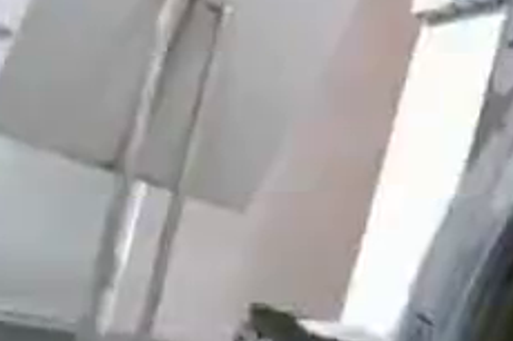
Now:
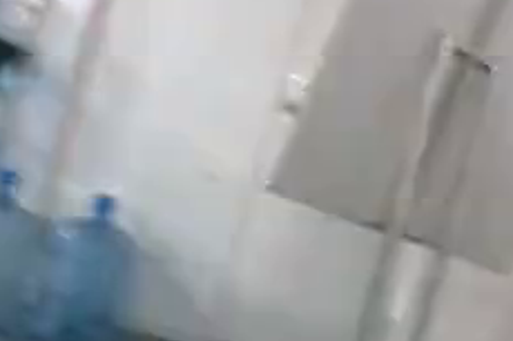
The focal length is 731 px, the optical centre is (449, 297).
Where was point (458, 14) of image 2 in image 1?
out of view
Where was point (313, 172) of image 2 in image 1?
[29, 107]
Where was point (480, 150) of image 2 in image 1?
[214, 90]
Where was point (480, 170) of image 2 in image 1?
[215, 110]
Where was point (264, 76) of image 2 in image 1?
out of view
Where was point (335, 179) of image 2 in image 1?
[59, 115]
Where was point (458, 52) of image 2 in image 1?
out of view
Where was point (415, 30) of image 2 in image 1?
out of view
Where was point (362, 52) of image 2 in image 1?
out of view
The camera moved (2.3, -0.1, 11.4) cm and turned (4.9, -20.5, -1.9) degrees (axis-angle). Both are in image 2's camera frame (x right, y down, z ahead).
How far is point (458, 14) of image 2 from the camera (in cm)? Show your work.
Same point in image 1: out of view, so can't triangulate
Depth by eye ~ 132.6 cm
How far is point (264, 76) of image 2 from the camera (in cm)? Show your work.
Same point in image 1: out of view, so can't triangulate
Depth by eye ~ 307.1 cm
